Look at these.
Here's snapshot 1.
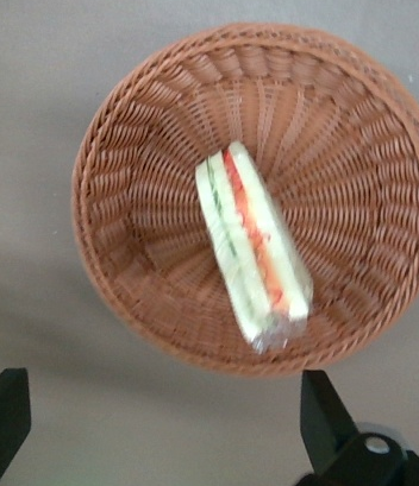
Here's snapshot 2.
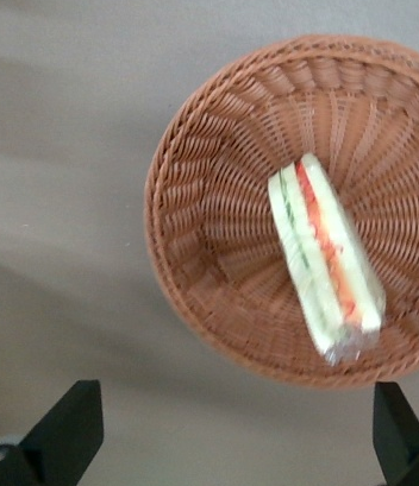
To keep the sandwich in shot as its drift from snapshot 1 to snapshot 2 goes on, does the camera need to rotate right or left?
Right.
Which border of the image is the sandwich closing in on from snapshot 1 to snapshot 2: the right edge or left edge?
Right edge.
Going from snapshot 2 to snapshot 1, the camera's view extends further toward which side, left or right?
Right.
